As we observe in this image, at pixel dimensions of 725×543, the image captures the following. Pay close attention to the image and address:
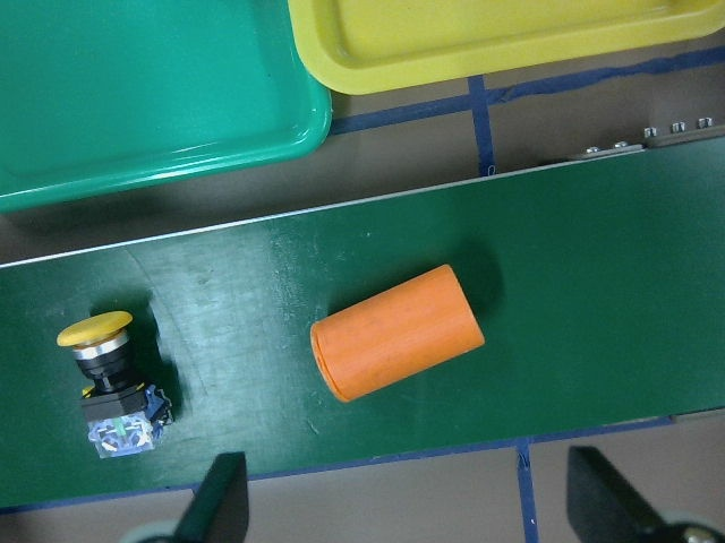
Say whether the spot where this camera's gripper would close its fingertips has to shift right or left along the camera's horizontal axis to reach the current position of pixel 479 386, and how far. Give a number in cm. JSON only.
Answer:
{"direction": "right", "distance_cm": 5.4}

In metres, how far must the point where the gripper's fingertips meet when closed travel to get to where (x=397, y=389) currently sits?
0.145

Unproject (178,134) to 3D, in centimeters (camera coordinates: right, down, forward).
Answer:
(-12.3, -9.1, 34.8)

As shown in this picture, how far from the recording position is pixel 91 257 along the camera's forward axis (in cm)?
29.7

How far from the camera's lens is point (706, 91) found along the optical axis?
0.328m

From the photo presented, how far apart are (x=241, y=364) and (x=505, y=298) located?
15.5cm

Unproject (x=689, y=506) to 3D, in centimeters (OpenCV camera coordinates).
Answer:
(23.9, 17.3, 38.5)

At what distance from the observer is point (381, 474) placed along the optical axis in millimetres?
391

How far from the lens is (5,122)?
35.1cm

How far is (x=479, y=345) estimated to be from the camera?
27.3cm

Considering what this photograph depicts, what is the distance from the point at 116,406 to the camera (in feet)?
0.930

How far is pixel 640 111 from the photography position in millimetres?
333

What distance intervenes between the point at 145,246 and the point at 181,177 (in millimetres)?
59

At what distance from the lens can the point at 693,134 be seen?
0.268 meters

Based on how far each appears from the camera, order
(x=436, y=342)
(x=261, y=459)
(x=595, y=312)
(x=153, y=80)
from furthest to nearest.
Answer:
(x=153, y=80) → (x=261, y=459) → (x=595, y=312) → (x=436, y=342)

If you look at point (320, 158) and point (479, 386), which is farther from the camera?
point (320, 158)

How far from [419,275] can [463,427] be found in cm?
9.3

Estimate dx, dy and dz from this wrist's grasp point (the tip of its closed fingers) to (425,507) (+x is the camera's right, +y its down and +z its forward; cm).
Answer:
(3.4, 11.9, 23.5)

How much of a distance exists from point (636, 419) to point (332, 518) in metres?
0.231

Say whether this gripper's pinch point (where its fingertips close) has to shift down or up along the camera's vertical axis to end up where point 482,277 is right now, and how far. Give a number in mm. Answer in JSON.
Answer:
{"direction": "up", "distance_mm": 54}

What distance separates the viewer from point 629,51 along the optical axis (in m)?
0.325

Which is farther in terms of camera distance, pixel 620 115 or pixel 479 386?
pixel 620 115

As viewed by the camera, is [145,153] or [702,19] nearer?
[702,19]

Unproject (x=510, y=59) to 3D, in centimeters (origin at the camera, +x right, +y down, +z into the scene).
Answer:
(8.4, -12.3, 30.5)

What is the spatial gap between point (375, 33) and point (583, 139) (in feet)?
0.488

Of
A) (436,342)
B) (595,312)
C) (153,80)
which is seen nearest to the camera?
(436,342)

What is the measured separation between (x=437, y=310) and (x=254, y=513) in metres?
0.248
